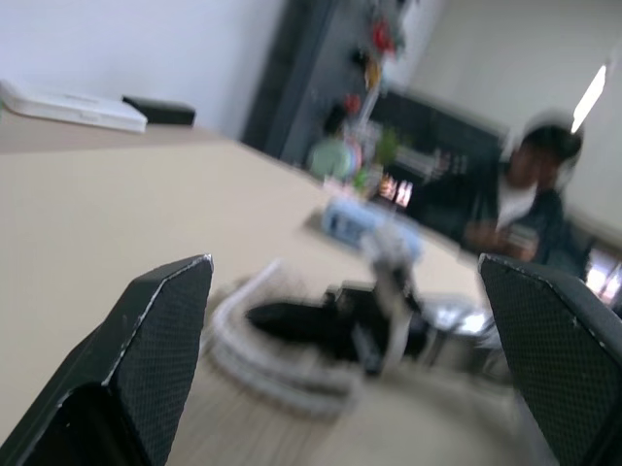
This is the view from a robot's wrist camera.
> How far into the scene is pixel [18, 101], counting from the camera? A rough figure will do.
Pixel [18, 101] sits about 53 centimetres away.
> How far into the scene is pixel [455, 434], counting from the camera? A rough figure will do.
Pixel [455, 434] sits about 28 centimetres away.
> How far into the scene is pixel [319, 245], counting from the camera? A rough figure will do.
Pixel [319, 245] sits about 52 centimetres away.
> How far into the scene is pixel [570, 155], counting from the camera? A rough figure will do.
Pixel [570, 155] sits about 104 centimetres away.
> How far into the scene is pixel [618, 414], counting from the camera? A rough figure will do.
Pixel [618, 414] sits about 6 centimetres away.
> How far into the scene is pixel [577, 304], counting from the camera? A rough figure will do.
Pixel [577, 304] sits about 7 centimetres away.
